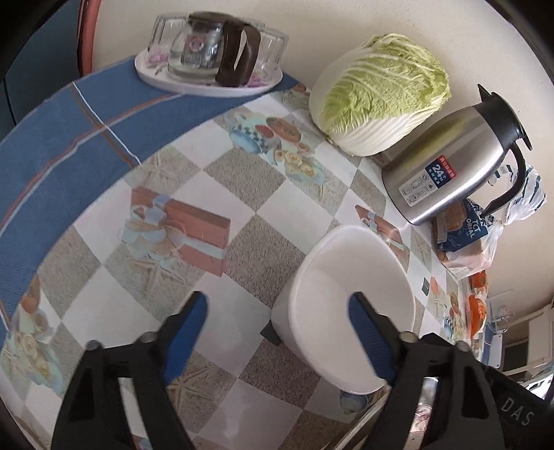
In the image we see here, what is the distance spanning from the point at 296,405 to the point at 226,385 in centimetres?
6.4

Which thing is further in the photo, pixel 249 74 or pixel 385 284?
pixel 249 74

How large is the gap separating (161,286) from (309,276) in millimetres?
124

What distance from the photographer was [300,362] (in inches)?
6.10

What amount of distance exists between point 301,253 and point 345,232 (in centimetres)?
6.0

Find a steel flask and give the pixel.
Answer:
(453, 162)

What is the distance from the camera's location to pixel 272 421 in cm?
12.4

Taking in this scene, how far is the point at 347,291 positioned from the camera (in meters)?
0.198

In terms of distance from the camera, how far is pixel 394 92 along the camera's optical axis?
0.173m

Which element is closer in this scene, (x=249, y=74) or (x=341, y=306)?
(x=341, y=306)

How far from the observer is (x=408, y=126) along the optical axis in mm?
209

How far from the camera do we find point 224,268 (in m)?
0.162

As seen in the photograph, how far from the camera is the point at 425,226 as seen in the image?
1.083 ft

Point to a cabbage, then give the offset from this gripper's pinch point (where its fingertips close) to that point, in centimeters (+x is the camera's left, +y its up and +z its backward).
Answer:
(381, 93), offset (-12.2, 20.1, -5.1)

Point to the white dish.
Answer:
(343, 304)

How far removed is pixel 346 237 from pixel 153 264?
144 mm

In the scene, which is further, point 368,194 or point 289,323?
point 368,194

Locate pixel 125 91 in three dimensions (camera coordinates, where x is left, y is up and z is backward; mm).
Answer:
(210, 205, -186)

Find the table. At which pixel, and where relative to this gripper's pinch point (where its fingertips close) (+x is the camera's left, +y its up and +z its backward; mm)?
(242, 193), offset (31, 76, -64)

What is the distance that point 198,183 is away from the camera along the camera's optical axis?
0.590 ft

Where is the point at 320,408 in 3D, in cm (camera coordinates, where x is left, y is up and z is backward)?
(-4.0, -15.3, -14.2)
